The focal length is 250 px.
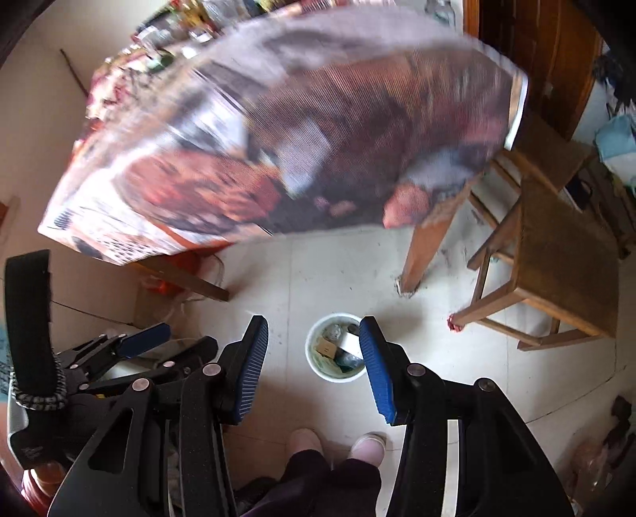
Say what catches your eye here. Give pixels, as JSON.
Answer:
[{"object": "wooden stool", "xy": [556, 255]}]

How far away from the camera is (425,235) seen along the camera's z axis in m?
0.39

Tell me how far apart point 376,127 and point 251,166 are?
11.1 centimetres

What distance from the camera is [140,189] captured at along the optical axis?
0.21 meters

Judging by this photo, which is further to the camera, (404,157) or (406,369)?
(404,157)

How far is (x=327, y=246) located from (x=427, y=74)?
79.6 centimetres

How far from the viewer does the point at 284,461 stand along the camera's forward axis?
2.153 feet

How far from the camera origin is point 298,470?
49.0cm

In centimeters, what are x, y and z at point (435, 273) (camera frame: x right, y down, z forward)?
(43.0, 3.6, 76.6)

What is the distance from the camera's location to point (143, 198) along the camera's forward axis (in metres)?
0.23

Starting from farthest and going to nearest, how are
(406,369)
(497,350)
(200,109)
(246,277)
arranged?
(246,277) → (497,350) → (200,109) → (406,369)

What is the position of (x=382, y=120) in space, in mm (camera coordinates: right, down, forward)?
(52, -102, 150)

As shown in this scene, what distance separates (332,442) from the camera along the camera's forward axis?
652mm

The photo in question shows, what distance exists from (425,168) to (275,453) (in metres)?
0.93

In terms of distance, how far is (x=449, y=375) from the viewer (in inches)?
25.15

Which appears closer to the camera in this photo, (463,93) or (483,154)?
(463,93)

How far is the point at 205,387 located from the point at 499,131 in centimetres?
24.9

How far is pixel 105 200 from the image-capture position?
22.3cm
